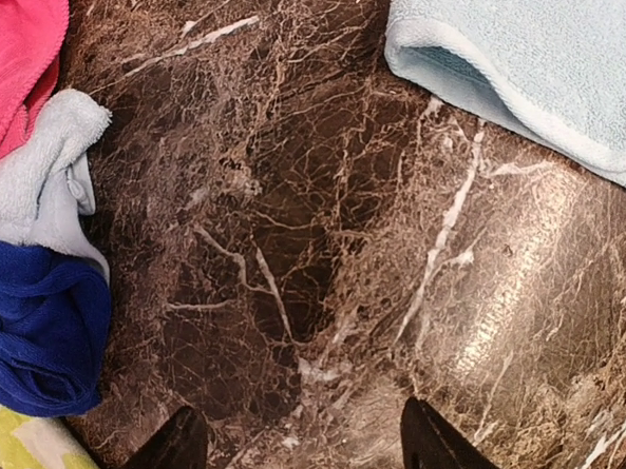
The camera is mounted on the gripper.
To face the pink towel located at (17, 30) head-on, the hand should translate 17.4 cm to the left and 13.8 cm up.
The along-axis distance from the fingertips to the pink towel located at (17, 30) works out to 12.5 cm.
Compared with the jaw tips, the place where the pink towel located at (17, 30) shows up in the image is higher.
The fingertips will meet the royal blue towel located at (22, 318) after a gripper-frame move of 15.8 cm to the left, 2.4 cm down and 6.4 cm forward.
